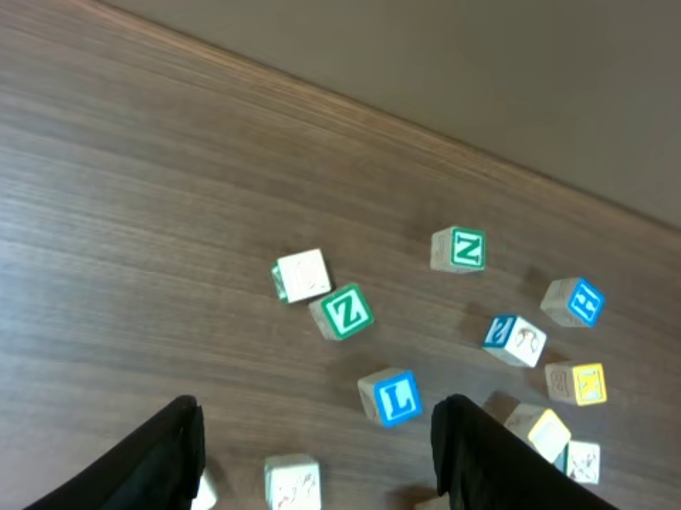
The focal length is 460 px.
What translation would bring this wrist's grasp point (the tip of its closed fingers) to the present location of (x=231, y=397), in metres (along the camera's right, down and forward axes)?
(-0.070, 0.063, 0.216)

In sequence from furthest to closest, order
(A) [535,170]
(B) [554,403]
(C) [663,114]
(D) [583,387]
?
1. (A) [535,170]
2. (B) [554,403]
3. (D) [583,387]
4. (C) [663,114]

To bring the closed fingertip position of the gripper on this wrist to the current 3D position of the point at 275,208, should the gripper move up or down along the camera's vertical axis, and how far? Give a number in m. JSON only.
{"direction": "up", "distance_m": 0.068}

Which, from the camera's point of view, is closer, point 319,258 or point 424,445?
point 319,258

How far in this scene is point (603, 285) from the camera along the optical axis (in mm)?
426

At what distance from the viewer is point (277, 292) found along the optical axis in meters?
0.330

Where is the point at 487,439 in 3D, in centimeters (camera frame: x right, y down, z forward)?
(2.3, 2.9, 7.3)

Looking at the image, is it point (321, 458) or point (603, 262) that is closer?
point (321, 458)

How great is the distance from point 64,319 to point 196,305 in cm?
8.2

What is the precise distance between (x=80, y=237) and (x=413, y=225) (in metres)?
0.244

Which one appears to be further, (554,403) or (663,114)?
(554,403)

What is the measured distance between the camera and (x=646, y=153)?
356mm

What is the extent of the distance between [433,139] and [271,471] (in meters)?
0.284

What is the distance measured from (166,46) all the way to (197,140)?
3.01 inches

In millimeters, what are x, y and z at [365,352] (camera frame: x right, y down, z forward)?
(18, 73, 345)

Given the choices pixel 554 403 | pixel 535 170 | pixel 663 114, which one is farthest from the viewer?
pixel 535 170

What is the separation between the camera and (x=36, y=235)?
29.1cm

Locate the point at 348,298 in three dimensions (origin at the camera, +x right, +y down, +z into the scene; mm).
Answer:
(5, 30, 316)

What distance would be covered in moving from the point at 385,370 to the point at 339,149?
0.573 feet

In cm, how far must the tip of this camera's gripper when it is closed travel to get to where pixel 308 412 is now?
24.4

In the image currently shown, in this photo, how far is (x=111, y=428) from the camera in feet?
0.939

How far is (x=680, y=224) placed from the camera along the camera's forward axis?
458 mm

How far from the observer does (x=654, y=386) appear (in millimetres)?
424

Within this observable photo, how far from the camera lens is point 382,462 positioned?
33.5cm

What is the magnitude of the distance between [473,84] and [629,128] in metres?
0.118

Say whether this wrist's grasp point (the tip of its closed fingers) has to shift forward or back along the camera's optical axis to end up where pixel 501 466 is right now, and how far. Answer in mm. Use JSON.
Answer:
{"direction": "back", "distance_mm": 29}

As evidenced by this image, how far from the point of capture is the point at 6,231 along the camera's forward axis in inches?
11.27
